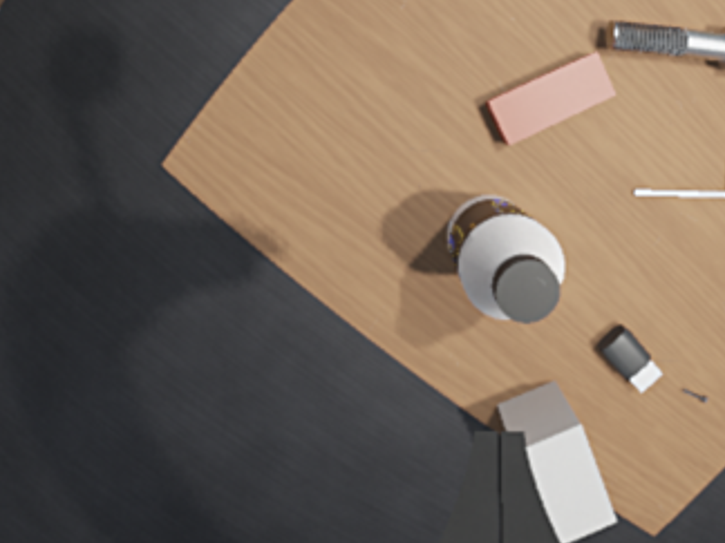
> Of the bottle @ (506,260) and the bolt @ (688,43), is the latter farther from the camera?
Yes
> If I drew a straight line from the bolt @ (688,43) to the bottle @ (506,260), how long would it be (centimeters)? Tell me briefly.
The straight-line distance between the bolt @ (688,43) and the bottle @ (506,260) is 19.6 centimeters.
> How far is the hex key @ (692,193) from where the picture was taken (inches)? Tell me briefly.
The camera sees the hex key @ (692,193) at a depth of 14.0 inches.
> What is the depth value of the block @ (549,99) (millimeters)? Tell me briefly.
The camera sees the block @ (549,99) at a depth of 333 millimeters.
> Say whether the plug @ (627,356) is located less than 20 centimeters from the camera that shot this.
No
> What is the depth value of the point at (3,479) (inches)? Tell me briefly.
Relative to the camera, the point at (3,479) sits at a depth of 18.1 inches.
